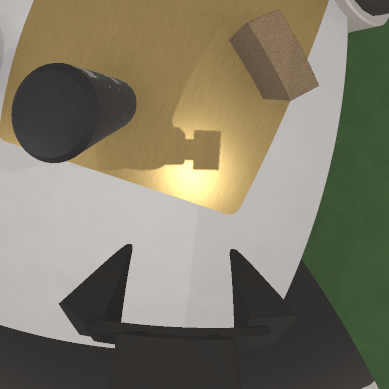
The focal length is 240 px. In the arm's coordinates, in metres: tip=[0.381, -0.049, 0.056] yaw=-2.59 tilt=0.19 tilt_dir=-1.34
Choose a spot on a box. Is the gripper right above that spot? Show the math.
Box: at (274, 57)
Where the gripper would land: (177, 189)
Gap right in the picture ≈ 0.065 m
Gap up in the picture ≈ 0.138 m
Picture right, in the arm's axes = (cos(yaw), sin(yaw)) = (cos(-2.59), sin(-2.59)) = (-0.852, -0.524)
Picture up, in the arm's axes = (-sin(yaw), cos(yaw)) = (0.524, -0.852)
Move = gap right × picture right + gap up × picture up = 0.065 × (-0.852, -0.524) + 0.138 × (0.524, -0.852) = (0.017, -0.152) m
Target = tip + move = (0.381, -0.049) + (0.017, -0.152) = (0.398, -0.201) m
Length of the move = √(0.017² + (-0.152)²) = 0.153 m
Lined up (within 0.02 m)? 0.153 ≥ 0.02, so no
